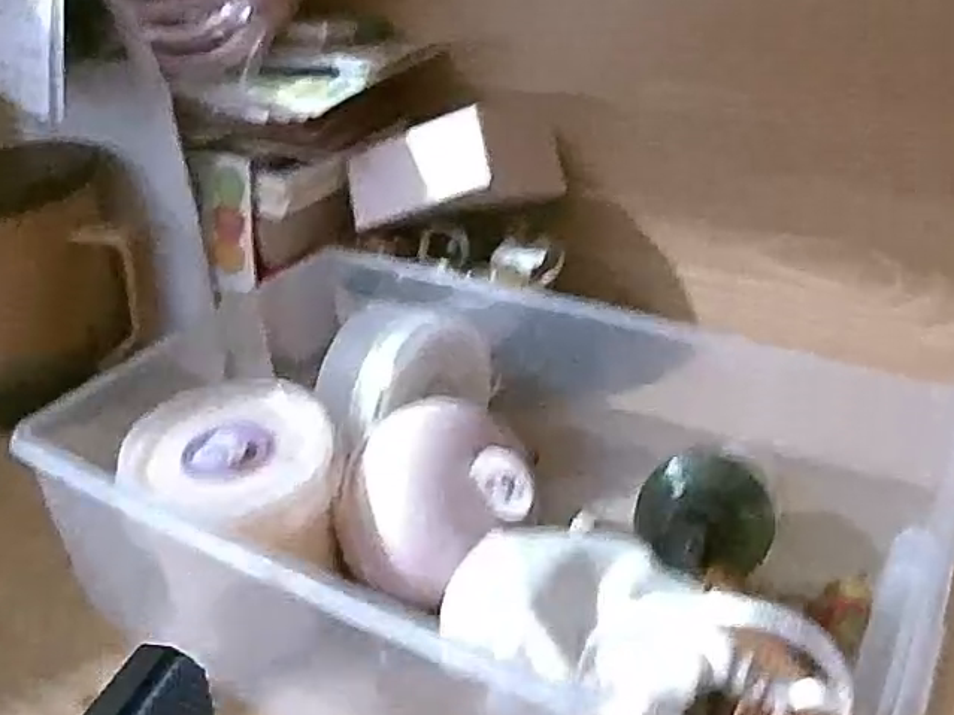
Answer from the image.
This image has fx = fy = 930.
To close the gap between the brown mug @ (x=24, y=290) and the dark green bottle @ (x=703, y=512) by moving only the dark green bottle @ (x=703, y=512), which way should the arm slide it in the image, right or left?
left

With scissors working up from the picture's bottom, which of the brown mug @ (x=24, y=290) or the dark green bottle @ (x=703, y=512) do they reach first?
the dark green bottle

Would pushing the dark green bottle @ (x=703, y=512) toward the brown mug @ (x=24, y=290) send it rightward in this image?
no

